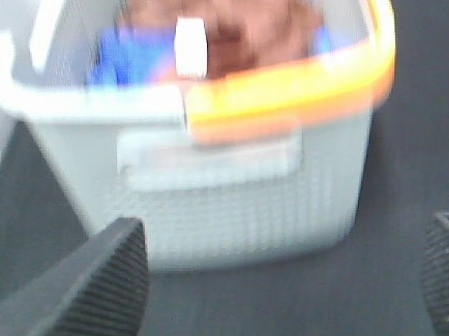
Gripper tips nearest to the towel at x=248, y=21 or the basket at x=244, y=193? Go with the basket.
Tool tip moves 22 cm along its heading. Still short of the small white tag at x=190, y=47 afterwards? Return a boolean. True
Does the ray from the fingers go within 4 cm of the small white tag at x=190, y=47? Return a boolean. False
